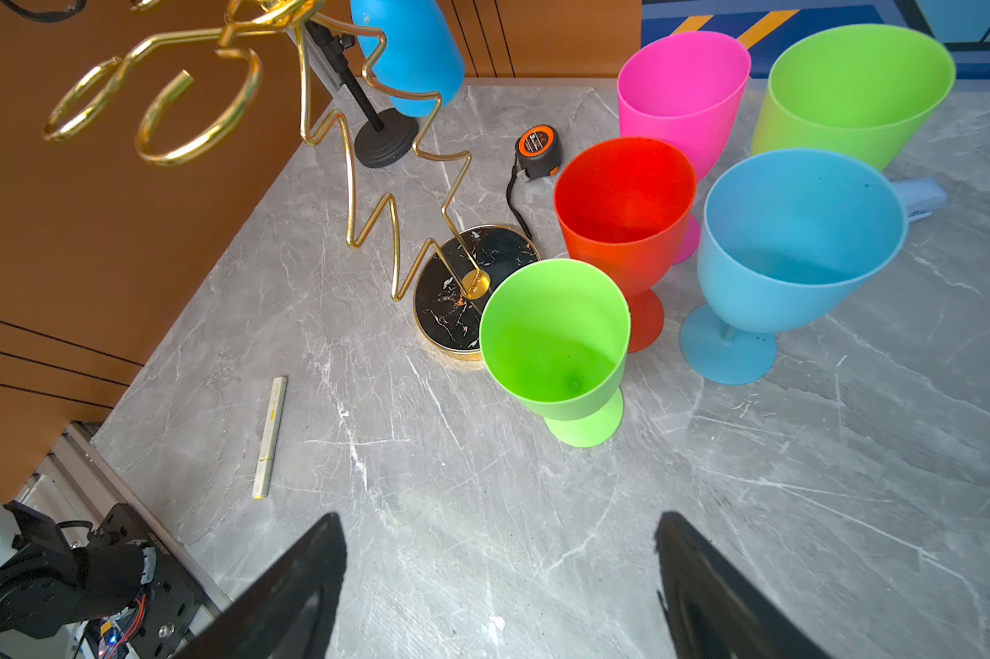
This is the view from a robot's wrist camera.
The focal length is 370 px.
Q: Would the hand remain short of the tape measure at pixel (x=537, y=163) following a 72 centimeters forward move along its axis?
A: no
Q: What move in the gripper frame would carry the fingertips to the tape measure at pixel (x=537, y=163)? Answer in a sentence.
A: Move the gripper 3.9 centimeters to the right, 4.8 centimeters up and 42.5 centimeters forward.
